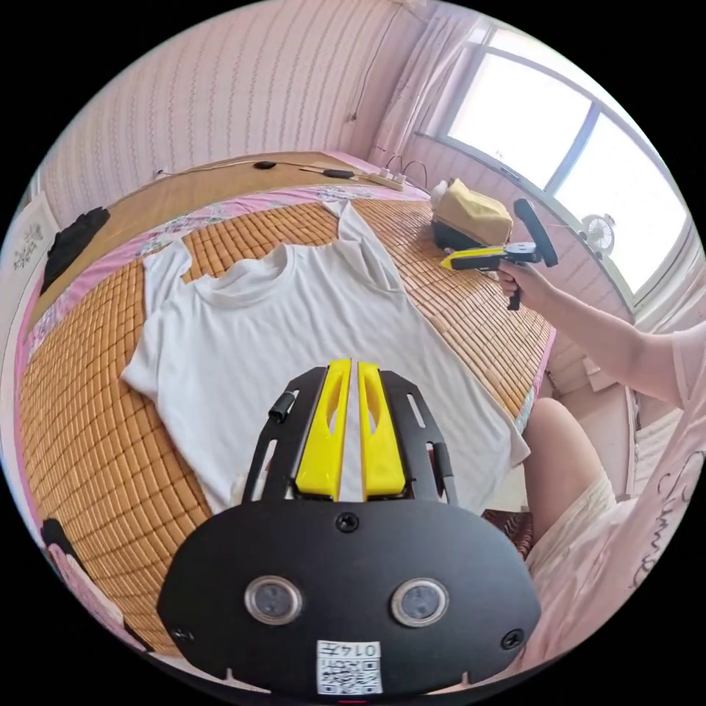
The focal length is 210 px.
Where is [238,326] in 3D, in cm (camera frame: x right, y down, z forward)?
(-20.2, -5.7, 32.1)

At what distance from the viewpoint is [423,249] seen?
1.947 feet

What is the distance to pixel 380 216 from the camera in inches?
25.55

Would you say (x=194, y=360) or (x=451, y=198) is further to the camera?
(x=451, y=198)

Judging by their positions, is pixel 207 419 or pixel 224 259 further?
pixel 224 259

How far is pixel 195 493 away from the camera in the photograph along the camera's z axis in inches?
7.53

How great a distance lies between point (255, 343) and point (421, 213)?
91.5cm

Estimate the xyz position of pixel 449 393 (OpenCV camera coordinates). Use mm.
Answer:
(171, 61, 352)

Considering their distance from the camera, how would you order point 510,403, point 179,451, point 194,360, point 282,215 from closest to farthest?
1. point 179,451
2. point 194,360
3. point 510,403
4. point 282,215

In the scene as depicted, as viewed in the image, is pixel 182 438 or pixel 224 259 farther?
pixel 224 259

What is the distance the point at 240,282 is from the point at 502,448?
62.3 centimetres

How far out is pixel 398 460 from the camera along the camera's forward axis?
2.67 inches

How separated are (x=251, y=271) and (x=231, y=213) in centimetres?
35.3

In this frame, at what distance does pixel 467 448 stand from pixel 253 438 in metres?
0.342

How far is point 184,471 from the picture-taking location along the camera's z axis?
200 millimetres

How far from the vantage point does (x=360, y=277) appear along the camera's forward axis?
0.443 meters

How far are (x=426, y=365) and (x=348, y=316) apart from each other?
171 millimetres

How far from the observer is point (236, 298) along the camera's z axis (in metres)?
0.339

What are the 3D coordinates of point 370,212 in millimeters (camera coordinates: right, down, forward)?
(53, -539, 648)

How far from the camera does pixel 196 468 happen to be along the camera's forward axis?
204 millimetres

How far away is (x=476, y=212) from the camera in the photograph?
20.21 inches

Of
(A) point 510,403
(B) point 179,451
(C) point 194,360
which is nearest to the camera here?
(B) point 179,451

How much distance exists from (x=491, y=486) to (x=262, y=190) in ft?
3.705
